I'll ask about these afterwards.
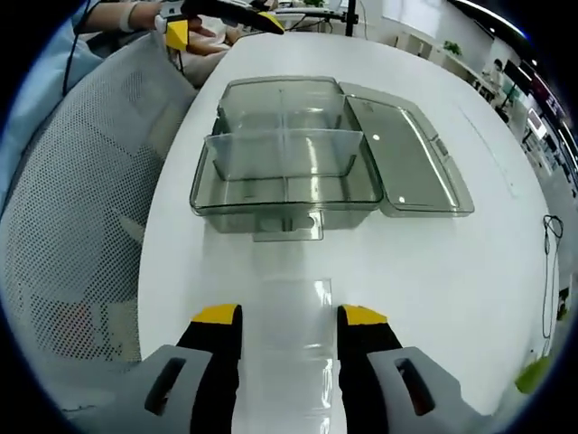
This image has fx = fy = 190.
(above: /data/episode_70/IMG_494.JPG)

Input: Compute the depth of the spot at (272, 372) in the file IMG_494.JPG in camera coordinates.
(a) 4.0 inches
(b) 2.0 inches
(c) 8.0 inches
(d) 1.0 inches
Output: a
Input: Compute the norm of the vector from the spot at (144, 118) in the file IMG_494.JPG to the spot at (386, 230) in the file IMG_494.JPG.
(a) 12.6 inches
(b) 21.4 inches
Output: a
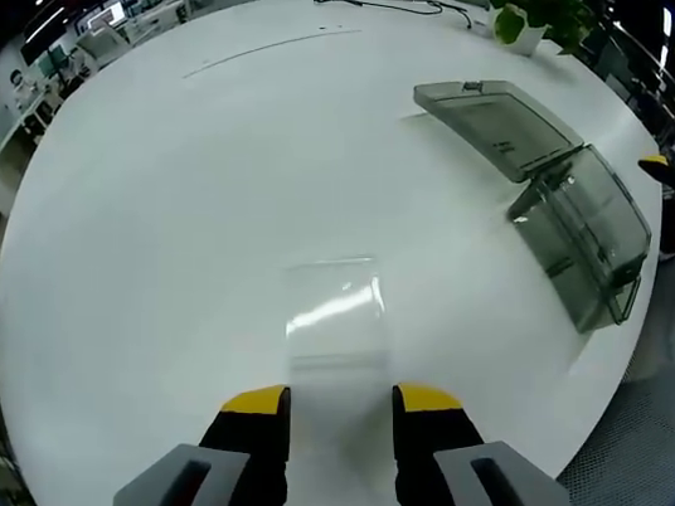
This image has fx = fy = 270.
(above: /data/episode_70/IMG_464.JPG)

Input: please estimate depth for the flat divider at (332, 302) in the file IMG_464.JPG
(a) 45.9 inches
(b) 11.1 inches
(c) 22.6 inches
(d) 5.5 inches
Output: d
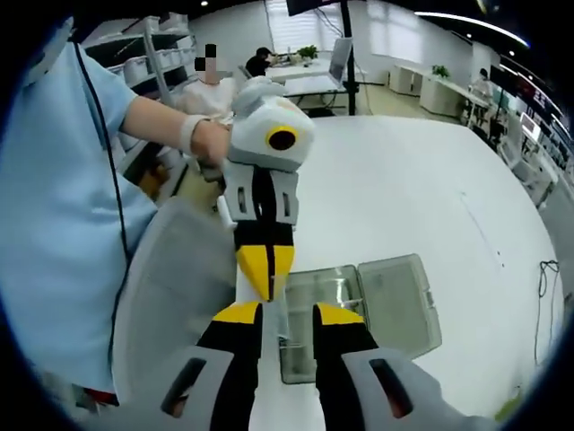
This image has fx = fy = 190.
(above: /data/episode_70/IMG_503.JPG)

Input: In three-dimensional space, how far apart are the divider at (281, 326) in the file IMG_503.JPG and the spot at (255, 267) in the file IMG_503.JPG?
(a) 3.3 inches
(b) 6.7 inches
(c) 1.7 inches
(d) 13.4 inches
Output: b
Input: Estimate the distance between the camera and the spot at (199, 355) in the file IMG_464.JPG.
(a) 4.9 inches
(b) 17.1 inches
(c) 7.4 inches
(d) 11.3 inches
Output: a
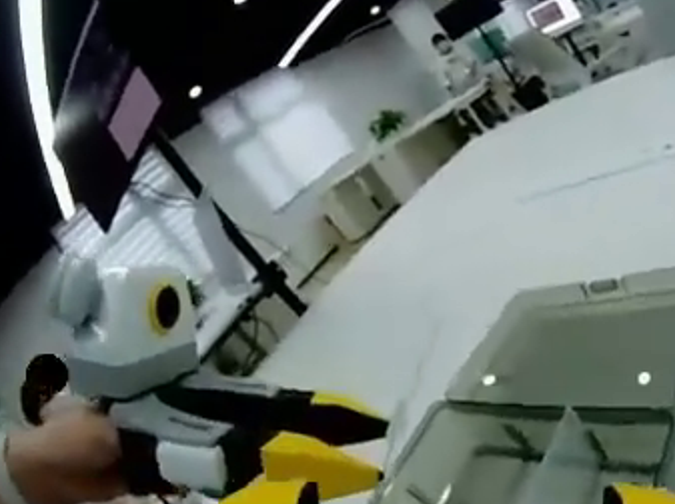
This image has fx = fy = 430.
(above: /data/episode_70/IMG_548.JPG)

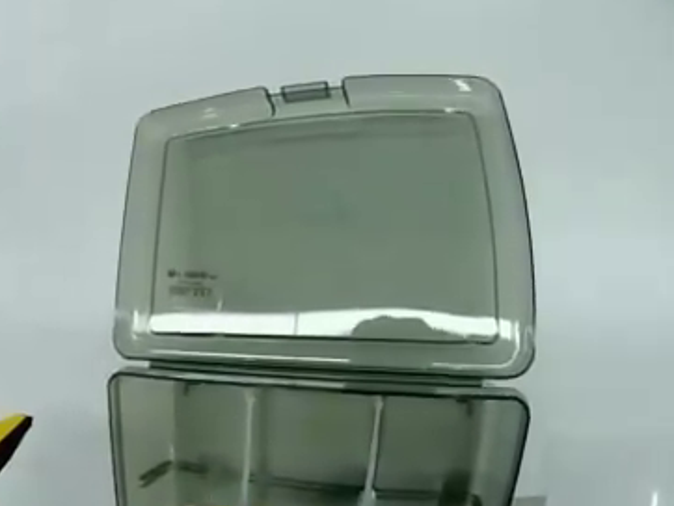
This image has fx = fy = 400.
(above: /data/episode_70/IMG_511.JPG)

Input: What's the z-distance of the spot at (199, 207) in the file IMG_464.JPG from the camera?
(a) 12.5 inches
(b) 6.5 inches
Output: b
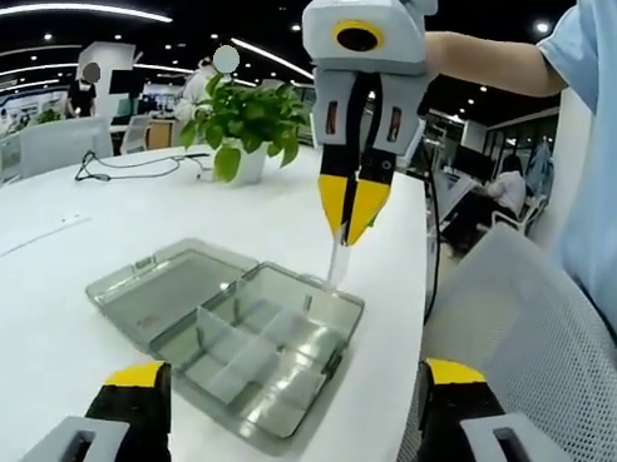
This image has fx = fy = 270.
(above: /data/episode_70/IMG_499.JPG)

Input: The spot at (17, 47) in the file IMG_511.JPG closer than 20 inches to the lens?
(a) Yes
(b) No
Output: a
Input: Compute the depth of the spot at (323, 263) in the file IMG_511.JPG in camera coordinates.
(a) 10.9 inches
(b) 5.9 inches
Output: b
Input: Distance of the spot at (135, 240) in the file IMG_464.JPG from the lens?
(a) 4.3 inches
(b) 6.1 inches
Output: b
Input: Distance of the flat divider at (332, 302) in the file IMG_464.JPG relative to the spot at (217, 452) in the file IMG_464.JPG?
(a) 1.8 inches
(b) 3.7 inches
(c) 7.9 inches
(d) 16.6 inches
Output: b
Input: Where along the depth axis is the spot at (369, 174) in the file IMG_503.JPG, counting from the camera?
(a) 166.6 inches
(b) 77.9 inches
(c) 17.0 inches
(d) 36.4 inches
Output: c
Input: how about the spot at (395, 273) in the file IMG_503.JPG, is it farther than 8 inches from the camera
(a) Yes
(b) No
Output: a
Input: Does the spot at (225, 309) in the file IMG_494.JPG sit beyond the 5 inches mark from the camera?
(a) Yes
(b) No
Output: b
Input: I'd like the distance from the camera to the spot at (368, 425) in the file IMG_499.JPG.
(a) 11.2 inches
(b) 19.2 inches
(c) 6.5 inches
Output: c
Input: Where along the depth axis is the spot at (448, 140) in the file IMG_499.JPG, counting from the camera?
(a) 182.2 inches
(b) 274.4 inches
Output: a
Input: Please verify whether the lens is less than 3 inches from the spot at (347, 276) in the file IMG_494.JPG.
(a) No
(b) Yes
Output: a
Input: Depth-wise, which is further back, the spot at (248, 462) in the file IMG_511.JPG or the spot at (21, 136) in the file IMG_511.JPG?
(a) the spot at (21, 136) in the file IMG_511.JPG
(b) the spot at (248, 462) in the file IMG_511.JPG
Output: a
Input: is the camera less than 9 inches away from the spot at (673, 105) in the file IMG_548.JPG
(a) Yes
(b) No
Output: b
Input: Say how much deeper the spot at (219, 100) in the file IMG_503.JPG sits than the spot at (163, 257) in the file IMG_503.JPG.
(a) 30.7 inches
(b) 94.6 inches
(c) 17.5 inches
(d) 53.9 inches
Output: a
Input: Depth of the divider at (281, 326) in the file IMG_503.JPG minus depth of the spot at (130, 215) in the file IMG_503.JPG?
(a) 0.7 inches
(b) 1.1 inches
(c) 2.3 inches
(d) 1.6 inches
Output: c
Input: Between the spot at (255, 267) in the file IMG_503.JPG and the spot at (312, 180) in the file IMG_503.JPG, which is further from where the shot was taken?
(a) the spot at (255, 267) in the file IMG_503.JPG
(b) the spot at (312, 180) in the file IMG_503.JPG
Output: b
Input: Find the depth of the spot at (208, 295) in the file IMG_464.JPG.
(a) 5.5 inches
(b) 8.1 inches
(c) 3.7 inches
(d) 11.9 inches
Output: a
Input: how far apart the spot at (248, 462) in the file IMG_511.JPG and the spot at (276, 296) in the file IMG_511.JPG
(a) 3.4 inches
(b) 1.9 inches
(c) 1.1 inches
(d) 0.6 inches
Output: a
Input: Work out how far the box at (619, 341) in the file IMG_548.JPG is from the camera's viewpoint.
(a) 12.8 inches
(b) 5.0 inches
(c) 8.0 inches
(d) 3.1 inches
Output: c
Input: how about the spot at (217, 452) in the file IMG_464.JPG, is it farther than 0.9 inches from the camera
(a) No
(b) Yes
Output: b
